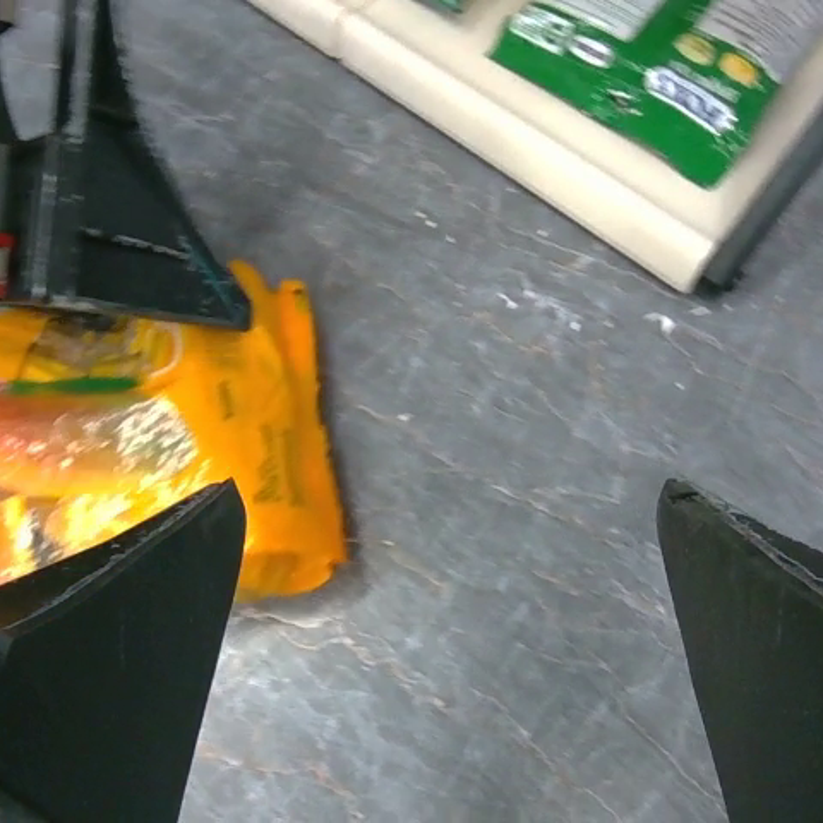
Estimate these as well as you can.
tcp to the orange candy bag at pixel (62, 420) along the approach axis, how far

The along-axis distance from the fingertips to the orange candy bag works out to 8 centimetres.

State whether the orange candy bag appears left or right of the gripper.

Measured against the claw, the orange candy bag lies left.

